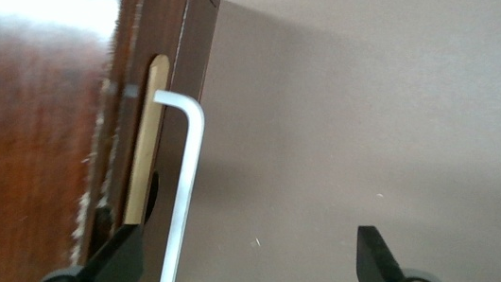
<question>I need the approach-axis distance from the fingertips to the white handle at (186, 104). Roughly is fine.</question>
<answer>2 in</answer>
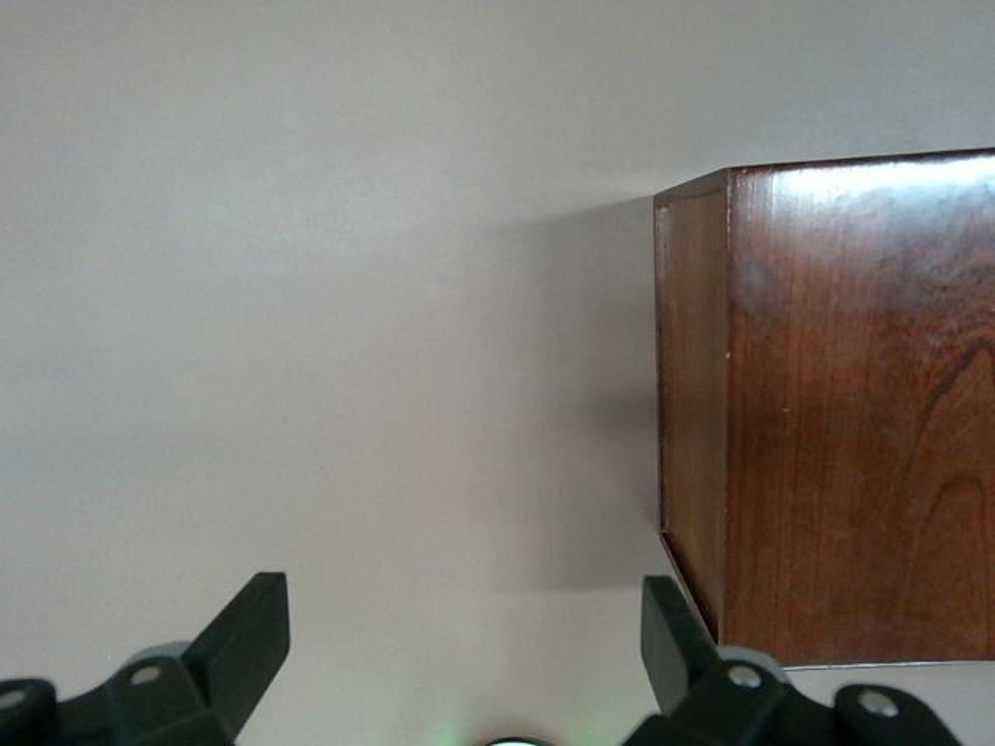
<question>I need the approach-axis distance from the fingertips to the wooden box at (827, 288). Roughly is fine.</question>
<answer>8 in</answer>
